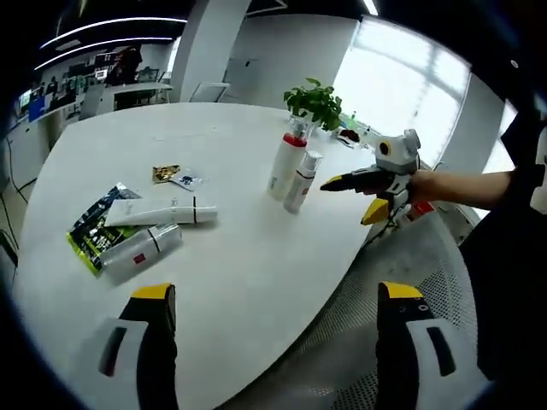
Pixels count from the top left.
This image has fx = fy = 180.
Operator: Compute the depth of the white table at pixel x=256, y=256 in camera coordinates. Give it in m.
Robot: 0.251
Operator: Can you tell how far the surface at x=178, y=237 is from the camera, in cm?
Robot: 21.9
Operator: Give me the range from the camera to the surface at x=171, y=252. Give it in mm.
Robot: 208
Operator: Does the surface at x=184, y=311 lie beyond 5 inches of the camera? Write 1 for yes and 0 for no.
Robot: 1
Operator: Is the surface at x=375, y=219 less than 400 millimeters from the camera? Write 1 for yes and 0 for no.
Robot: 1
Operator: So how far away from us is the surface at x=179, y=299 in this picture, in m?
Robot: 0.165
